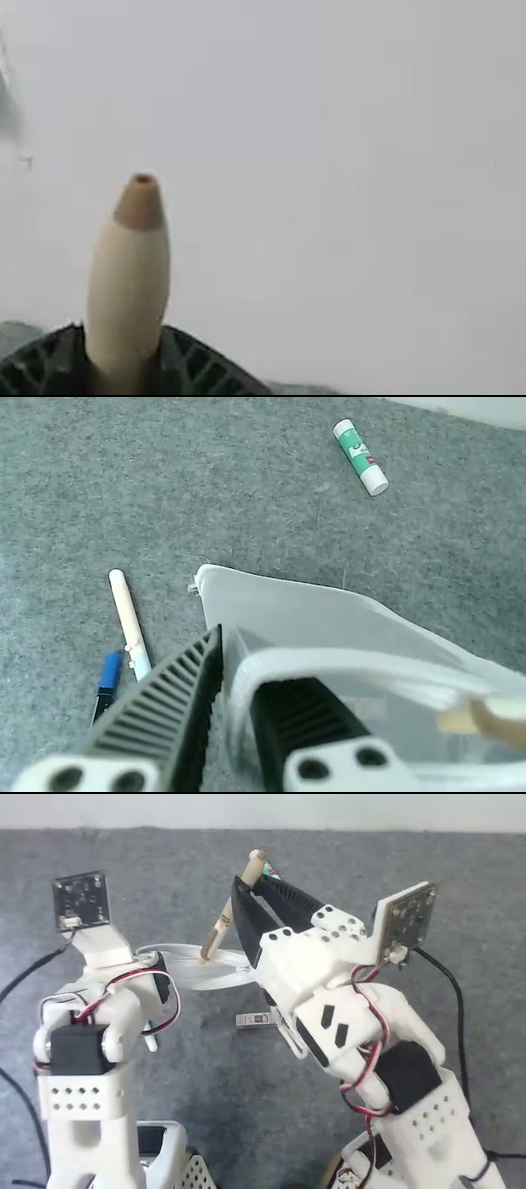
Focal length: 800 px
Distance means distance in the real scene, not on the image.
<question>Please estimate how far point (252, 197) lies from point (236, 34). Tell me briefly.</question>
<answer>Somewhere around 4.6 inches.</answer>
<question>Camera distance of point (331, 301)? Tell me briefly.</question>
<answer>23.3 inches or so.</answer>
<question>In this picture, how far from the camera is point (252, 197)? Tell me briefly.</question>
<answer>Roughly 22.7 inches.</answer>
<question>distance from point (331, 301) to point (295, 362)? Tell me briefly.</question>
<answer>3.0 inches</answer>
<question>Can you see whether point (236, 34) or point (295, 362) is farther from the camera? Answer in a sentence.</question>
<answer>Point (295, 362) is the farther one.</answer>
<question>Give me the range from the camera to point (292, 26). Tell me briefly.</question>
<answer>19.9 inches or so.</answer>
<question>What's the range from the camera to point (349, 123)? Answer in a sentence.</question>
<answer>It's about 20.3 inches away.</answer>
